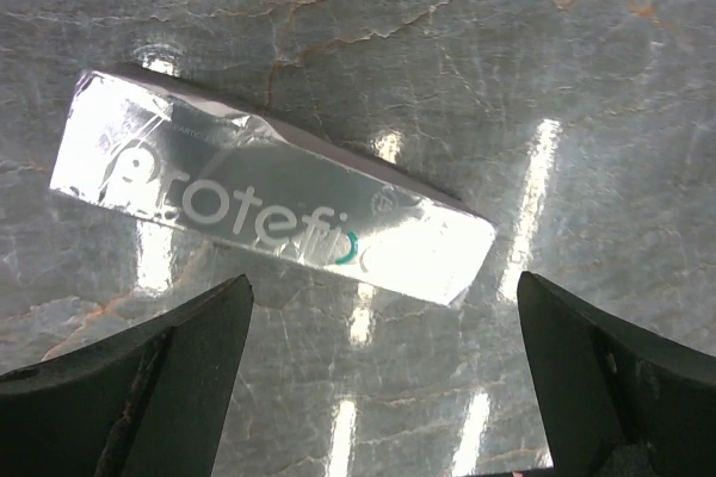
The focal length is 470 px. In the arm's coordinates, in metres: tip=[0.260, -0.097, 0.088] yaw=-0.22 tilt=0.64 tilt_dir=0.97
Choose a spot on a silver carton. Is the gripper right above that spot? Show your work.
Silver carton: pixel (162, 152)
Where the gripper would land: (354, 242)
Offset right in the picture ≈ -0.066 m
Offset up in the picture ≈ 0.040 m
Picture right, in the arm's axes = (cos(yaw), sin(yaw)) = (cos(-0.22), sin(-0.22)) = (0.976, -0.218)
Picture up, in the arm's axes = (-sin(yaw), cos(yaw)) = (0.218, 0.976)
Move = offset right · picture right + offset up · picture up = -0.066 · (0.976, -0.218) + 0.040 · (0.218, 0.976) = (-0.056, 0.053) m
New position = tip + move = (0.260, -0.097) + (-0.056, 0.053) = (0.204, -0.044) m
Distance to move = √((-0.056)² + 0.053²) = 0.077 m
Lined up (within 0.02 m)? 0.077 ≥ 0.02, so no
